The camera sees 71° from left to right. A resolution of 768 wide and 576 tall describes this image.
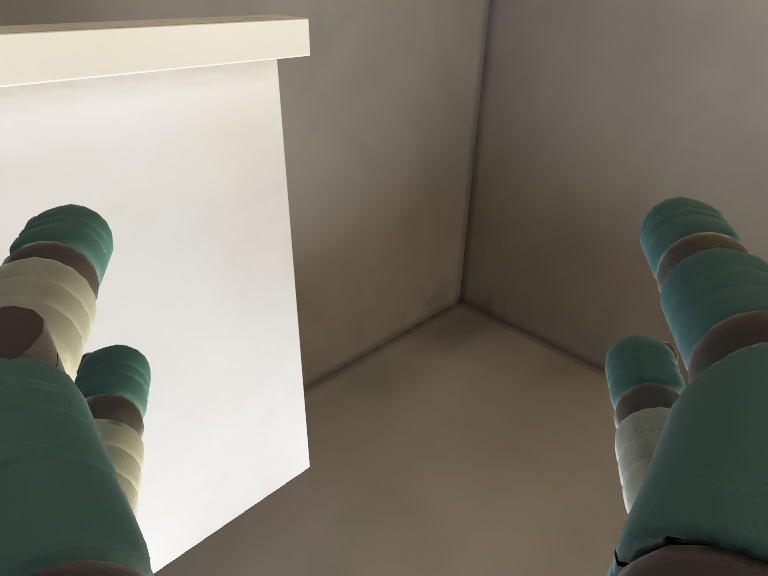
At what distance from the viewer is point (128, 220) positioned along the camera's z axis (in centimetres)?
62.6

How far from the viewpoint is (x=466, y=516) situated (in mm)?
1453

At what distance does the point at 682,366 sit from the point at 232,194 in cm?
163.3

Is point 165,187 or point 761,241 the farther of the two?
point 761,241

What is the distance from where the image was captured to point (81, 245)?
0.10 m

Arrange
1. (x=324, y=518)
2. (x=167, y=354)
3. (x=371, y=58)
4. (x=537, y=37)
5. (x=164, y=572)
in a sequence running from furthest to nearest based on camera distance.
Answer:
(x=537, y=37)
(x=371, y=58)
(x=324, y=518)
(x=164, y=572)
(x=167, y=354)

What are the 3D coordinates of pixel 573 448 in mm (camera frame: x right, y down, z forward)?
(589, 499, 1667)

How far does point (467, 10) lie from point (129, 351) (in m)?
1.90

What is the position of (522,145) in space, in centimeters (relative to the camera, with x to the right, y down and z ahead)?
(49.3, -50.7, 191.1)

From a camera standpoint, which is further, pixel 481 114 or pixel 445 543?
pixel 481 114

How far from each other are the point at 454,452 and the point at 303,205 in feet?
2.87

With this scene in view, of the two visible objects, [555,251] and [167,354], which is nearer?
[167,354]

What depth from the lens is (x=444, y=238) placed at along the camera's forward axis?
214.9 centimetres

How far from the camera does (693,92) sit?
4.835 ft

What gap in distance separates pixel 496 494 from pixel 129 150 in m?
1.32

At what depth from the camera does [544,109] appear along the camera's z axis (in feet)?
5.92

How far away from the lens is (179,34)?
523 millimetres

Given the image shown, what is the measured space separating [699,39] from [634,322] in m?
0.88

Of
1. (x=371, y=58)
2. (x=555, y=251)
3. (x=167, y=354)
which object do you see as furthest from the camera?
(x=555, y=251)

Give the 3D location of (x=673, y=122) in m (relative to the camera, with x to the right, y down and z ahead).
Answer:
(0.828, -0.473, 1.535)

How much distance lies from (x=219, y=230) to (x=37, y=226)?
0.63 metres

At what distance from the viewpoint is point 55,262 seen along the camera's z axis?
0.09 metres

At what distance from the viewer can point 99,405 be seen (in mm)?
114
